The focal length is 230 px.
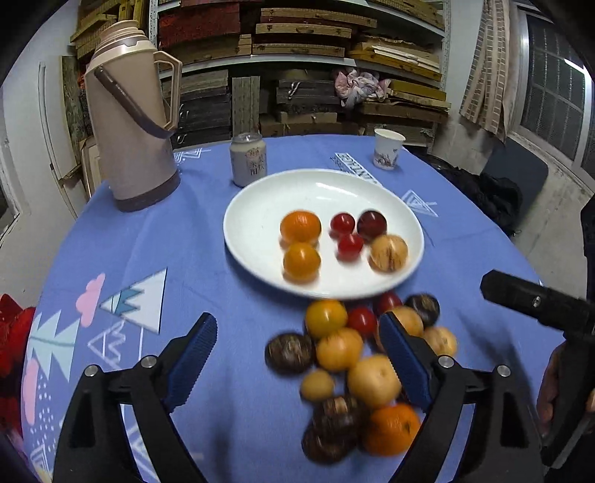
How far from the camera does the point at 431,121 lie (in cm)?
120.9

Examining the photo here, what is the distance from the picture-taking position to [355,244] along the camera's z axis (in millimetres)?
253

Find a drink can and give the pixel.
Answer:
(248, 160)

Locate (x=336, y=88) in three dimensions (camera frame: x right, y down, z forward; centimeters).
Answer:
(22.2, -97.0, 107.9)

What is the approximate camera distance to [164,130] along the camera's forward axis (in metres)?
0.304

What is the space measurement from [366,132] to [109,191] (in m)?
1.389

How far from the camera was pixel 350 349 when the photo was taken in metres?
0.167

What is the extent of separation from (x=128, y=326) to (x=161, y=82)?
1.363 m

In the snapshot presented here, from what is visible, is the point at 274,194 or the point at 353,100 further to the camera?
the point at 353,100

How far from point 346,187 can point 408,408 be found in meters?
0.329

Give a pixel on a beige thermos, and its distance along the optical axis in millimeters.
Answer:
(130, 123), 251 millimeters

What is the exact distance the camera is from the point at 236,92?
1037 millimetres

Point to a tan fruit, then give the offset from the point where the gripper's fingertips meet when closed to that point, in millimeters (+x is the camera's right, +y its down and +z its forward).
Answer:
(388, 253), offset (96, -35, 103)

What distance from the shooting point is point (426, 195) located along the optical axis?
0.407 meters

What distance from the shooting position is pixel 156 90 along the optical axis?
0.268m

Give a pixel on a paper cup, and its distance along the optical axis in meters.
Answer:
(388,149), 0.441 meters

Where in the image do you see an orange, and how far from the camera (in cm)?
[391,429], 11.3 cm

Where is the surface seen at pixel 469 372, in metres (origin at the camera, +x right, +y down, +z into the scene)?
(0.065, 0.046, 0.060)

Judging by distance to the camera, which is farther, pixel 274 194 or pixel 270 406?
pixel 274 194

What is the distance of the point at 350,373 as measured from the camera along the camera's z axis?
0.519 feet

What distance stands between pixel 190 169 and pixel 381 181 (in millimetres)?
419

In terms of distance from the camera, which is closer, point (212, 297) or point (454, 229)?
point (212, 297)

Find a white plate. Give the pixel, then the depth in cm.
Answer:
(260, 208), 32.6 cm
